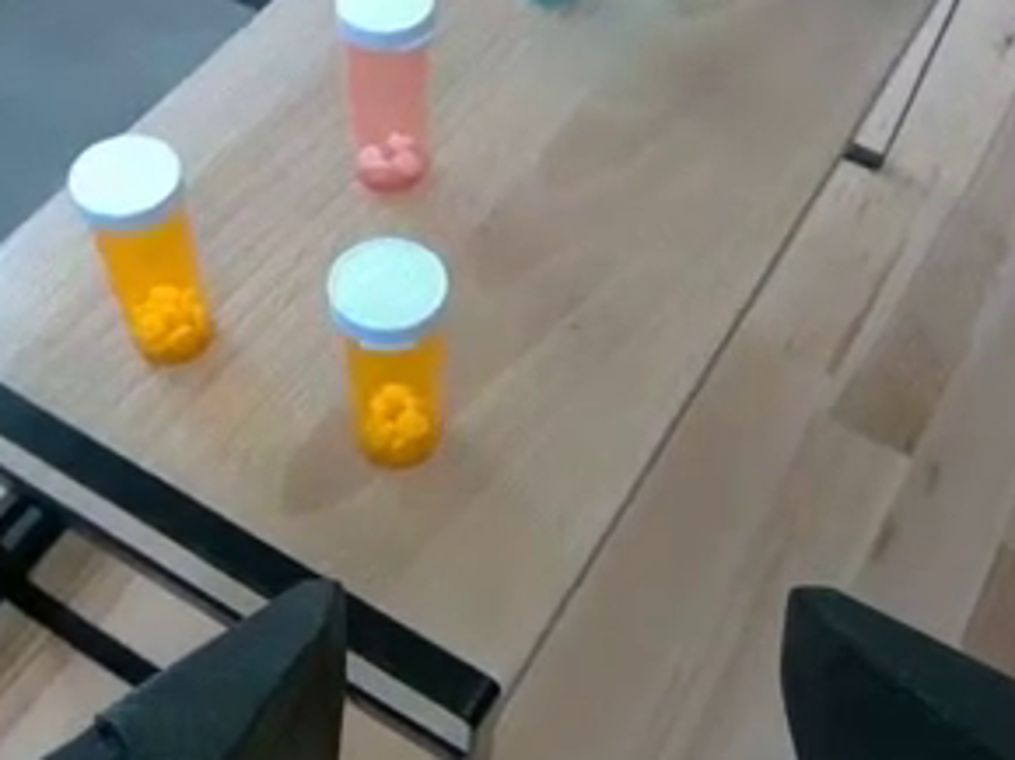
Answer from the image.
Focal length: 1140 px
<question>From the pink bottle, is the white cap at (386, 274) down or up in the frame?</question>
<answer>down</answer>
<question>Quick check: is the white cap at (386, 274) more than 40 mm wide?</question>
<answer>nope</answer>
